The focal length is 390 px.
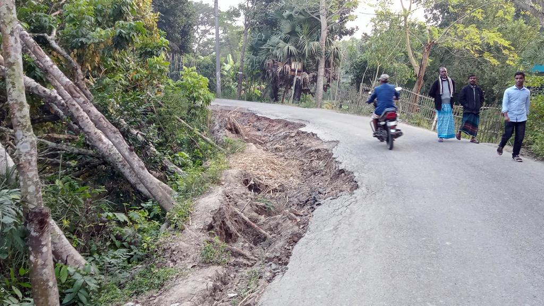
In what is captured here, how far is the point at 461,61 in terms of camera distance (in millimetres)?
21562

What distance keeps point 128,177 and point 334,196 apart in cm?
318

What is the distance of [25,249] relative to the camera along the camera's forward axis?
12.2 ft

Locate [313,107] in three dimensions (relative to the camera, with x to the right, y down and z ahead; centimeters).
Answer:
(251, -273, 2330)

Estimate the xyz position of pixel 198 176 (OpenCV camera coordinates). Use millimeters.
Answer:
(-1296, 410, 6871)

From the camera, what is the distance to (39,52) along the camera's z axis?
5.75m

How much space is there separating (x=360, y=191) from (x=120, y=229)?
11.2 ft

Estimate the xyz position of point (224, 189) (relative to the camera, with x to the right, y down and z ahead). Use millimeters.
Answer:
(-783, 608, 6375)

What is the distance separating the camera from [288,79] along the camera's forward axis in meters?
26.2

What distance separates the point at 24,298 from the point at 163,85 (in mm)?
6730

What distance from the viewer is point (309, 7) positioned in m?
24.2

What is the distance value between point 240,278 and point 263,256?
557 millimetres

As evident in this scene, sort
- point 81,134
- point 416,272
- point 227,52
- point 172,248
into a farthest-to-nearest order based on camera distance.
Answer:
point 227,52, point 81,134, point 172,248, point 416,272

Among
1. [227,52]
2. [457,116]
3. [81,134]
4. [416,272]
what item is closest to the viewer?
[416,272]

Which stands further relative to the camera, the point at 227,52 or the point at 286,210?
the point at 227,52

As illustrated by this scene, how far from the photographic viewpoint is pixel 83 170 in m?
6.71

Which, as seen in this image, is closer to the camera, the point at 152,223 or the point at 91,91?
the point at 152,223

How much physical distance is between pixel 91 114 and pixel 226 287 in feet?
11.7

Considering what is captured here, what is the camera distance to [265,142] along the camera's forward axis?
11.5 meters

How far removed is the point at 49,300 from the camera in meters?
3.52

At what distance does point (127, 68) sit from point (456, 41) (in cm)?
1493

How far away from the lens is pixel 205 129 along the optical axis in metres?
10.6

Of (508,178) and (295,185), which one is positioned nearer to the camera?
(508,178)
